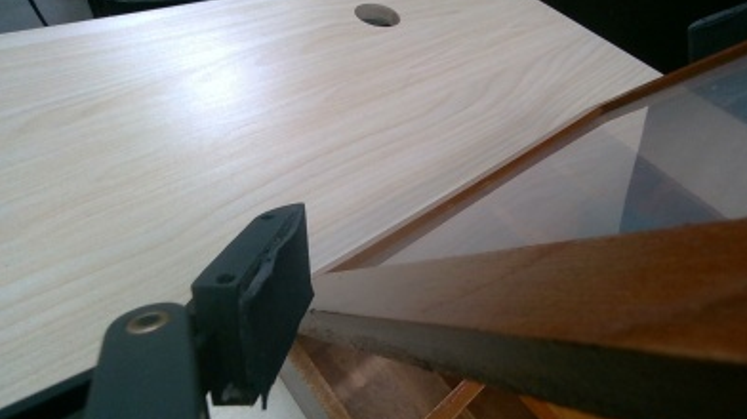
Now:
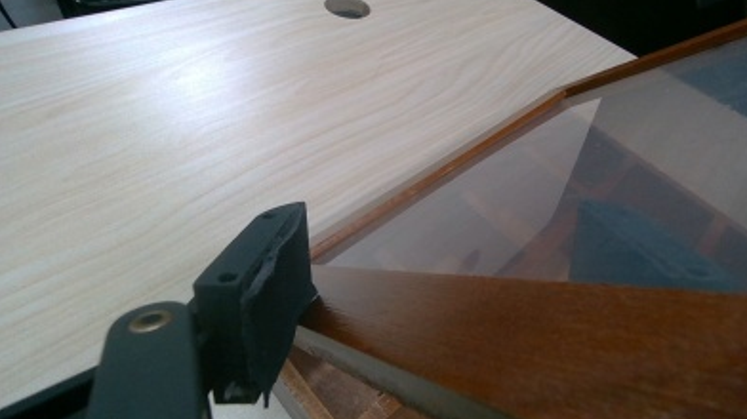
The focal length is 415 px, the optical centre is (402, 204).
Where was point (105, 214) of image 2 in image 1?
[136, 216]
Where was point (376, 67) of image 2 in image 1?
[406, 77]
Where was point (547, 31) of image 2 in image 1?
[576, 46]
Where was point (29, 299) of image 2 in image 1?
[60, 300]
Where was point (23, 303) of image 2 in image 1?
[54, 304]
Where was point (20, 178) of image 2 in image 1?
[53, 175]
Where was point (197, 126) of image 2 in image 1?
[228, 130]
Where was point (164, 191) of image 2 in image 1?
[195, 195]
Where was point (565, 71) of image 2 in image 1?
[594, 88]
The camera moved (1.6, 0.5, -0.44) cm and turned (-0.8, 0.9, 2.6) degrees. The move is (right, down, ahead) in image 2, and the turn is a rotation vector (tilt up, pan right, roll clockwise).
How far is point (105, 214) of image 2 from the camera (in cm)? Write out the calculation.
Match in image 1: (136, 216)
Lens distortion: small
With the camera's turn undone = (136, 216) rotated by (0.8, -0.9, -2.6) degrees = (128, 223)
Shift in x = 128 − 105 = 23 px
Pixels from centre = 128 − 402 = -274 px
Depth = (focal length × move right − pixels from centre × move ahead) / shift = (415 × 1.6 − (-274) × (-0.44)) / 23 = (664 − 120.56) / 23 = 543.44 / 23 = 23.6 cm
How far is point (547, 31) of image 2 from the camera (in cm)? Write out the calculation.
Match in image 1: (576, 46)
Lens distortion: small
With the camera's turn undone = (576, 46) rotated by (0.8, -0.9, -2.6) degrees = (562, 33)
Shift in x = 562 − 547 = 15 px
Pixels from centre = 562 − 402 = 160 px
Depth = (focal length × move right − pixels from centre × move ahead) / shift = (415 × 1.6 − 160 × (-0.44)) / 15 = (664 − (-70.4)) / 15 = 734.4 / 15 = 49.0 cm
